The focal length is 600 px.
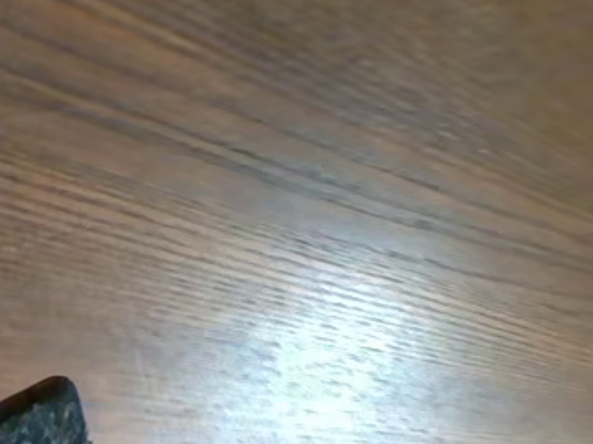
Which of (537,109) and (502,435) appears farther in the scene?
(502,435)

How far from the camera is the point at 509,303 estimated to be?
0.608ft

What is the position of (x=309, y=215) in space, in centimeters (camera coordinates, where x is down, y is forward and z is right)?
(-0.2, 14.5, 0.4)

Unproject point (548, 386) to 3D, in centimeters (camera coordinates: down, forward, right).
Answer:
(6.2, 21.6, 9.5)

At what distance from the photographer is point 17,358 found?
141 millimetres

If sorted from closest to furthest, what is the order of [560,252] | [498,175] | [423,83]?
[423,83], [498,175], [560,252]

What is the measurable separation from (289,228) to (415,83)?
0.046 meters

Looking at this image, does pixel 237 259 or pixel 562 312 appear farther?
pixel 562 312

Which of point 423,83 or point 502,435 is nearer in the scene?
point 423,83

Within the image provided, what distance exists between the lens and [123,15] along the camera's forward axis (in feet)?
0.369

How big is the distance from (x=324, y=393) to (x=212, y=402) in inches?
1.29

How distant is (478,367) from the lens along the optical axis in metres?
0.196

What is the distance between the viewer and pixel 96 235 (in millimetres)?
132

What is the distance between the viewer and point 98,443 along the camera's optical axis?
6.28 inches

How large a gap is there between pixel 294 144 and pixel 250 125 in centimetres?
1.1

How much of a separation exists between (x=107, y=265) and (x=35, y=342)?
0.077 ft

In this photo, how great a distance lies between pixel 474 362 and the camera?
194mm

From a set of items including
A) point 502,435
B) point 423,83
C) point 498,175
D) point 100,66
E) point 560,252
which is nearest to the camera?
point 100,66

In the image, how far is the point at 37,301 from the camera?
0.444 ft

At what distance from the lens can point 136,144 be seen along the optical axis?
0.410ft

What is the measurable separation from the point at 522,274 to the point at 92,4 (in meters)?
0.139

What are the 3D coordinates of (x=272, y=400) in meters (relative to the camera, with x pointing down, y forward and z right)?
(0.050, 0.172, -0.006)

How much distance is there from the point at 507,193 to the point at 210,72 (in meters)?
0.089
